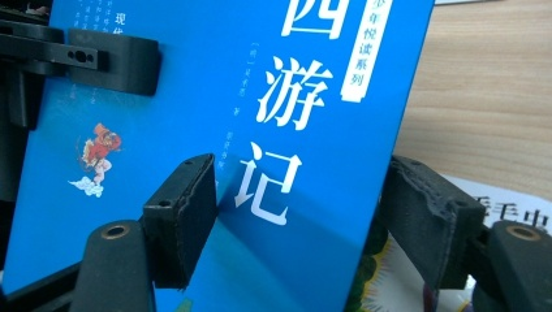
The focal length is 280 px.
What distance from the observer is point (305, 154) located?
0.287 ft

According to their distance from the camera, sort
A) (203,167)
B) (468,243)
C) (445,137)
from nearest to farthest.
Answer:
(468,243) < (203,167) < (445,137)

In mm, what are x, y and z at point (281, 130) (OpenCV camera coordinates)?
(2, -8, 92)

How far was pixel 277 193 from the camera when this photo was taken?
0.297 feet

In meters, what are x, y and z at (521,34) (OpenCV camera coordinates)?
(0.138, -0.068, 0.158)

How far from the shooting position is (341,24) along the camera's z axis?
3.43 inches

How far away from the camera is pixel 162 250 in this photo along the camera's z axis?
0.067 metres

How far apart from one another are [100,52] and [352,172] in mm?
122

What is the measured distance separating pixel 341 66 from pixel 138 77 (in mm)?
98

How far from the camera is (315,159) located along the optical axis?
0.086 m

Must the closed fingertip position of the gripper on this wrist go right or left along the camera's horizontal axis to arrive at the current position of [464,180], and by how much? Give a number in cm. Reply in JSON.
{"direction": "right", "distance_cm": 7.8}

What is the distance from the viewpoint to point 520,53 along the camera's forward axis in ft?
0.499

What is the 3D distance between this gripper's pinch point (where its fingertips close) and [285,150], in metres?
0.024

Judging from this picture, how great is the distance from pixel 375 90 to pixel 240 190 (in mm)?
53

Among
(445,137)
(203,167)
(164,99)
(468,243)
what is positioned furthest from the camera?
(445,137)

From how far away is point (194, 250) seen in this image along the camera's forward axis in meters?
0.077

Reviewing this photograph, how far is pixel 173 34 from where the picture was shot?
0.137 m

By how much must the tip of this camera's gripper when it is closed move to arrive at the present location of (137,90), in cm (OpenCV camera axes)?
(-7.2, -3.7, 1.7)

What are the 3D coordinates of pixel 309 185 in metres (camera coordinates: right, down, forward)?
(0.010, 0.009, 0.086)

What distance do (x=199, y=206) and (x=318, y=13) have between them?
0.071 meters

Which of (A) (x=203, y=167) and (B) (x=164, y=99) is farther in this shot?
(B) (x=164, y=99)

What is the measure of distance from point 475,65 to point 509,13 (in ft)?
0.146

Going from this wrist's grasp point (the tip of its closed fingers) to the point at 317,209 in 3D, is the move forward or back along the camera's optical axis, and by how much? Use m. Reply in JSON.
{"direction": "back", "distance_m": 0.028}

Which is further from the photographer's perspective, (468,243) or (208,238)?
(208,238)

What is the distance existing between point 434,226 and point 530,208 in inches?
2.92

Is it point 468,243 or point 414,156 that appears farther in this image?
point 414,156

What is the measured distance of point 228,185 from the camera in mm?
99
